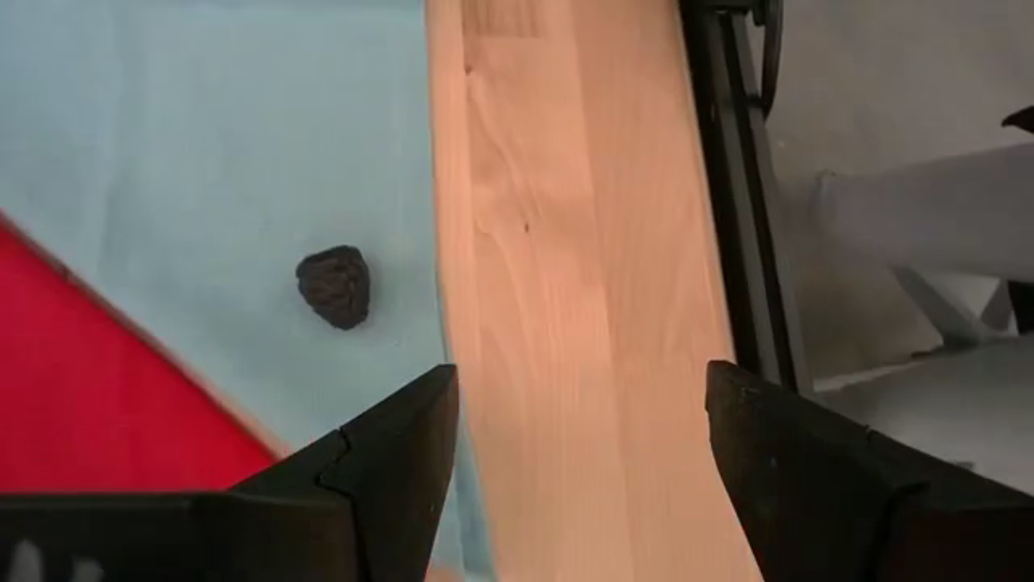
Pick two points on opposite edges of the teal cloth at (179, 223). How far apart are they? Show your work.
Actual span: about 13.0 cm
Endpoints: (18, 223), (433, 223)
Span in pixels = 433 - 18 = 415 px
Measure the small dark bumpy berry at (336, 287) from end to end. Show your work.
Actual span: about 2.6 cm
Endpoints: (324, 251), (350, 329)
Span in pixels = sqrt((350 - 324)^2 + (329 - 251)^2) = 82 px
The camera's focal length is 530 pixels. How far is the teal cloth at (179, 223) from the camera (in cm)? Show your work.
Depth = focal length * actual span / span in pixels = 530 * 13.0 / 415 = 16.6 cm
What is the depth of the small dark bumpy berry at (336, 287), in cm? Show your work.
Depth = focal length * actual span / span in pixels = 530 * 2.6 / 82 = 16.8 cm
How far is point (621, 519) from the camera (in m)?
0.178
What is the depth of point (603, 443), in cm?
18.2
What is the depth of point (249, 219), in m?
0.177
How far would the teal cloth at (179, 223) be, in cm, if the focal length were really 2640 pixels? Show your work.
Depth = focal length * actual span / span in pixels = 2640 * 13.0 / 415 = 82.7 cm
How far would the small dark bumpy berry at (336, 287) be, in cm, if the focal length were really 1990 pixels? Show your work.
Depth = focal length * actual span / span in pixels = 1990 * 2.6 / 82 = 63.1 cm
